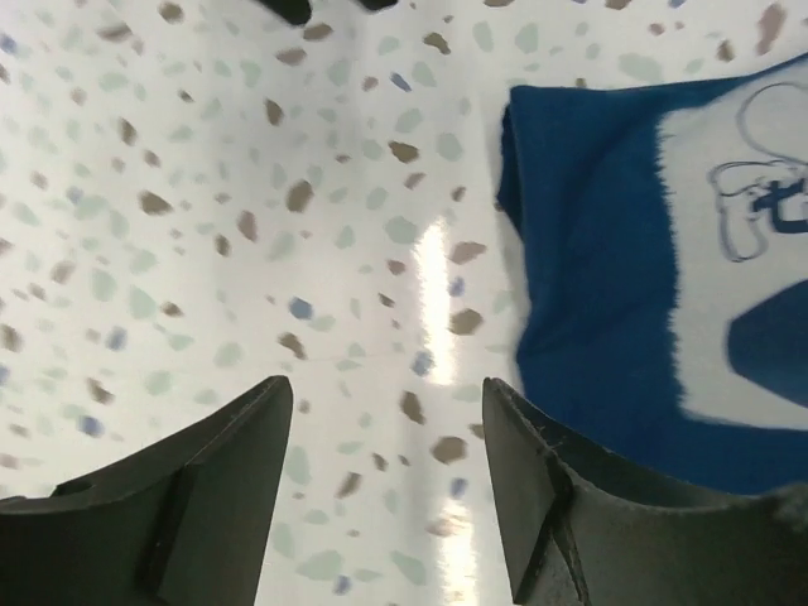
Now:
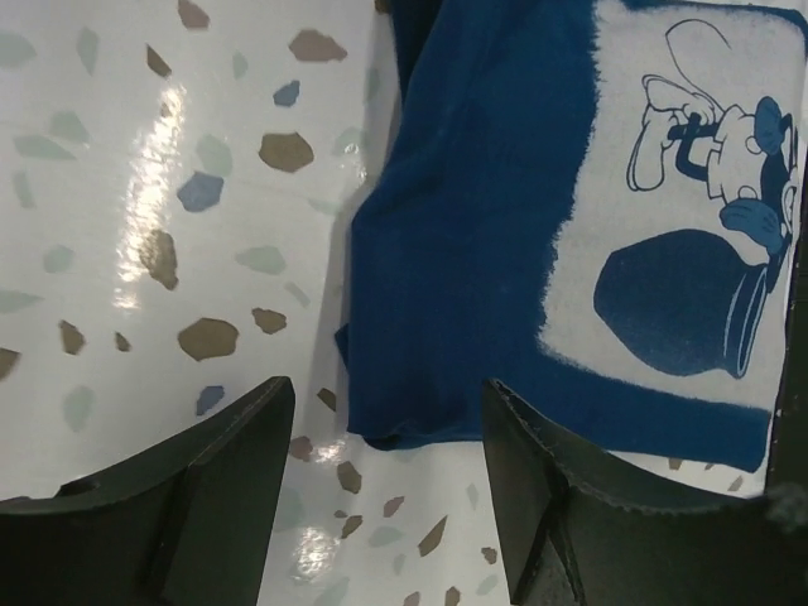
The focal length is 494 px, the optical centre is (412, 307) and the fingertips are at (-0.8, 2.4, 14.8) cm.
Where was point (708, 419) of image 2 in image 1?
out of view
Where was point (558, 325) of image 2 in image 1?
[698, 392]
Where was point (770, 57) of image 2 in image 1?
out of view
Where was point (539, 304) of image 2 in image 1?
[673, 379]
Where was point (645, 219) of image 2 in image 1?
[757, 283]
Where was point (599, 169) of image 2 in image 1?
[693, 259]
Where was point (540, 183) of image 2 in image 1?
[642, 287]
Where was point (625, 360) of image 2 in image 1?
[784, 409]
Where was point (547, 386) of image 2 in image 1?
[702, 445]
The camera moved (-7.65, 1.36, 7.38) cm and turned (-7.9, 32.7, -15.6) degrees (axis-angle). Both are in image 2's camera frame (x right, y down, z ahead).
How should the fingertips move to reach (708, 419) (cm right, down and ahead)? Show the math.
Match in image 1: out of view, so can't triangulate
Depth by eye ≈ 20.1 cm
Right of the camera ≈ 12.2 cm
Down from the camera ≈ 4.6 cm
Offset = (right, down, depth) - fingertips = (12.2, 4.6, 20.1) - (-0.8, 2.4, 14.8) = (13.0, 2.2, 5.3) cm
Would closing now pinch that exact spot? no
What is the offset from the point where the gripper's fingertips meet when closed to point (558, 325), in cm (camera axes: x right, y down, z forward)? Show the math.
Match in image 1: (698, 392)
Lens distortion: small
With the camera's turn undone = (698, 392) rotated by (7.9, -32.7, 15.6) degrees = (371, 343)
Parallax in x = 371 - 558 = -187 px
Pixels from centre = 371 - 412 = -41 px
Depth = (focal length * move right - pixels from centre * move ahead) / parallax = (494 * (-7.65) - (-41) * 7.38) / (-187) = (-3779.1 - (-302.58)) / (-187) = -3476.52 / (-187) = 18.6 cm
Right of the camera = (x - centre x) * depth / focal length = (558 - 412) * 18.6 / 494 = 5.5 cm
Down from the camera = (y - centre y) * depth / focal length = (325 - 307) * 18.6 / 494 = 0.7 cm
Offset = (right, down, depth) - fingertips = (5.5, 0.7, 18.6) - (-0.8, 2.4, 14.8) = (6.3, -1.7, 3.8) cm
Would closing now pinch that exact spot? no
